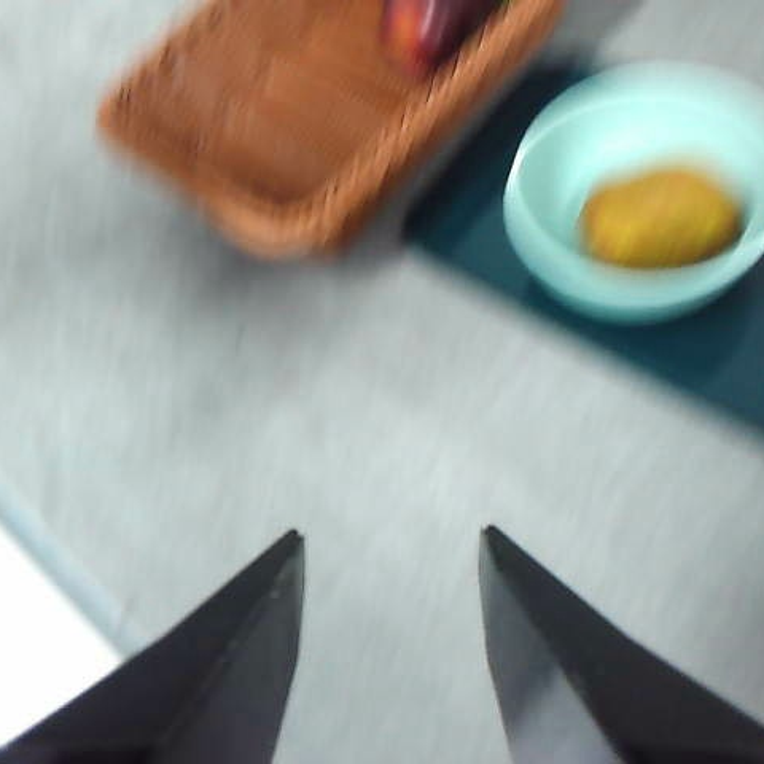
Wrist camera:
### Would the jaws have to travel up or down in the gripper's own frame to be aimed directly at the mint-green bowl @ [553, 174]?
In gripper coordinates, the vertical direction toward the mint-green bowl @ [553, 174] is up.

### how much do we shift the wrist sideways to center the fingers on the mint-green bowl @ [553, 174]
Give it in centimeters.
To be in line with the mint-green bowl @ [553, 174], the fingertips should slide 8.2 centimeters to the right.

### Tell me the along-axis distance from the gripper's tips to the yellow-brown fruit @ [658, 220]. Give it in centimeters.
To be level with the yellow-brown fruit @ [658, 220], the gripper must still advance 22.1 centimeters.

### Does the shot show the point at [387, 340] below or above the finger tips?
In the shot, the point at [387, 340] is above the finger tips.

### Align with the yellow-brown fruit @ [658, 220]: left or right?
To line up with the yellow-brown fruit @ [658, 220], the gripper must shift right.

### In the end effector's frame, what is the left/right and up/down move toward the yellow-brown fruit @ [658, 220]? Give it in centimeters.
The sideways and vertical offset from the gripper's axis to the yellow-brown fruit @ [658, 220] is 12.0 centimeters to the right and 2.2 centimeters up.

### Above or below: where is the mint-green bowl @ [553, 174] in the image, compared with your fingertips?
The mint-green bowl @ [553, 174] appears above the fingertips in the image.

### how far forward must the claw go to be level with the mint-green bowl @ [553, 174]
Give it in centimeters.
To be level with the mint-green bowl @ [553, 174], the gripper must still advance 26.7 centimeters.

